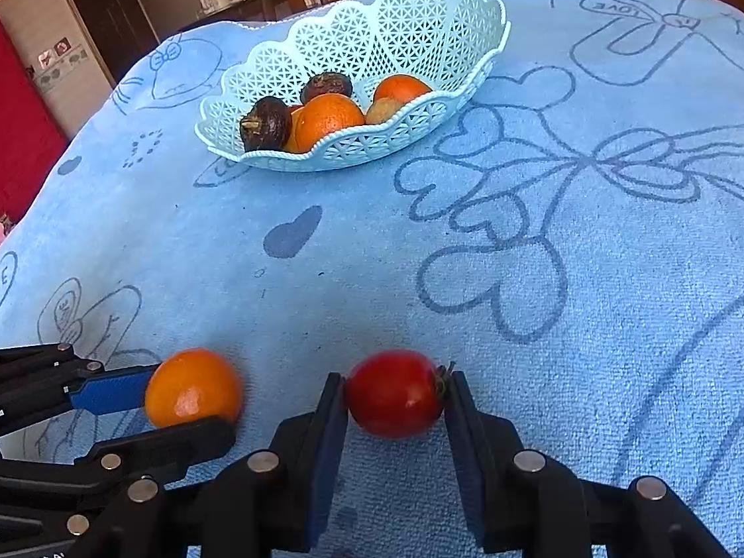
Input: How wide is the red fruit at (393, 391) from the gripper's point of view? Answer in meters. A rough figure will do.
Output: Close to 0.03 meters.
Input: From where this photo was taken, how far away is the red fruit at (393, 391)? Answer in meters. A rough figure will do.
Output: Somewhere near 0.11 meters.
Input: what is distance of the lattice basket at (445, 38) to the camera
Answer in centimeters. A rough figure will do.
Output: Maybe 27 centimeters.
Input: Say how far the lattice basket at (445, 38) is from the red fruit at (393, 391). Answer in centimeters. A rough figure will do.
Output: Approximately 27 centimeters.
